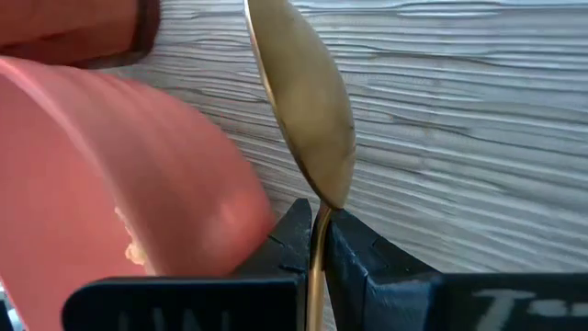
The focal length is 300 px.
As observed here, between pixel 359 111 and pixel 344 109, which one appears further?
pixel 359 111

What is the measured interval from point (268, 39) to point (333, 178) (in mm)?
40

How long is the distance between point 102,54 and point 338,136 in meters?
0.18

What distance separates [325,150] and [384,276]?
0.04m

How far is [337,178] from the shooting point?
3.47 inches

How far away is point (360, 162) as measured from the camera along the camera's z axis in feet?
0.39

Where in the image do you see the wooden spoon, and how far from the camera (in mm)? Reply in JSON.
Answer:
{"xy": [308, 101], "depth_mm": 79}

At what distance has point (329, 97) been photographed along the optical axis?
0.273 feet

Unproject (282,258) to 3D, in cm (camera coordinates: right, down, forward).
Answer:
(-0.2, 2.0, 6.6)

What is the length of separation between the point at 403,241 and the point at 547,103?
2.50 inches

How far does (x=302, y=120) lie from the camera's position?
78 millimetres

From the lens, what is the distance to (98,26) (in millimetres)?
178

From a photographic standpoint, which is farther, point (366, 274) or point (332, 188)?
point (332, 188)

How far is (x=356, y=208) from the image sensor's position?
124mm

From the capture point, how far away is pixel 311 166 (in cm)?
8.1

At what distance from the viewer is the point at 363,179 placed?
0.390 feet

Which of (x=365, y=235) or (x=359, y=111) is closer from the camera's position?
(x=365, y=235)

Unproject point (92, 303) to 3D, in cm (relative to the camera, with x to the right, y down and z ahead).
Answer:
(-2.4, 1.7, 3.6)
